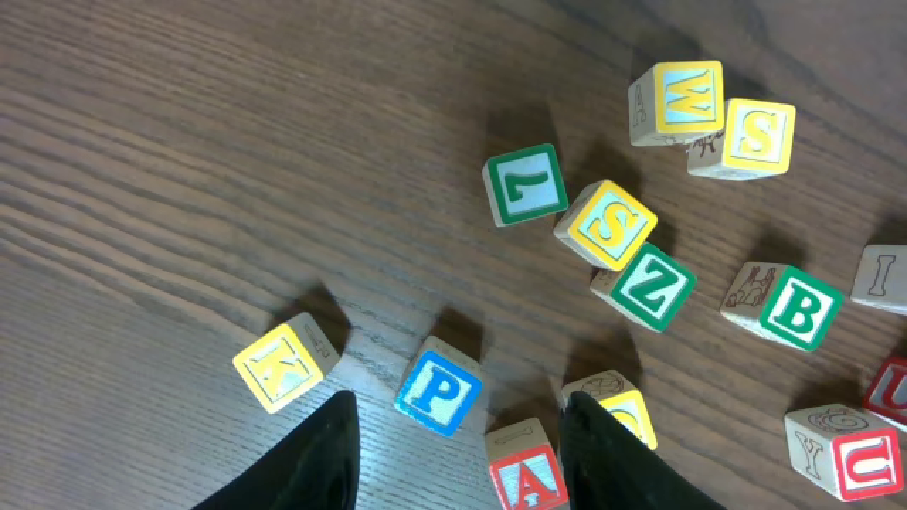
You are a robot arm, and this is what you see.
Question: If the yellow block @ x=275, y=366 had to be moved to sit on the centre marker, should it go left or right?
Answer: right

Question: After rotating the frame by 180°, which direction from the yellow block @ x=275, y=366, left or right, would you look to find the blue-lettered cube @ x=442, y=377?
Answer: left

